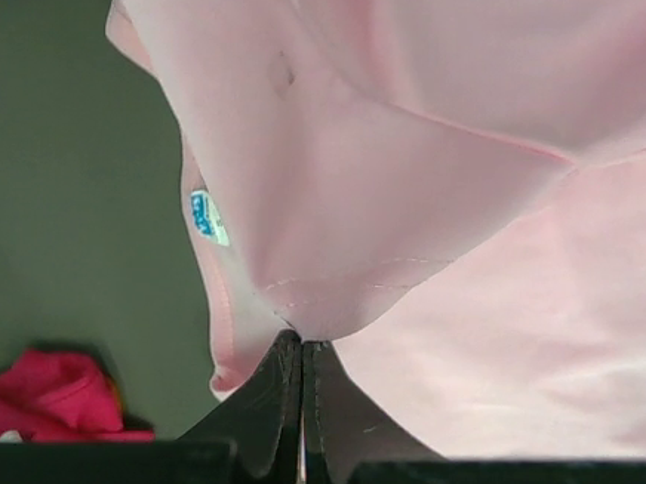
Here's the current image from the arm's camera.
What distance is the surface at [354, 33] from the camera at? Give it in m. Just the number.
0.225

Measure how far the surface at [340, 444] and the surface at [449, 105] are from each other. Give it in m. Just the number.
0.183

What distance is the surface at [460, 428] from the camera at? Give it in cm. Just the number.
31.3

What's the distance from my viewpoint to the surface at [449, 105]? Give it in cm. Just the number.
23.4

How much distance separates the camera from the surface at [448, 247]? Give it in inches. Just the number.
9.6

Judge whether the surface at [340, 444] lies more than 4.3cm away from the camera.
Yep.

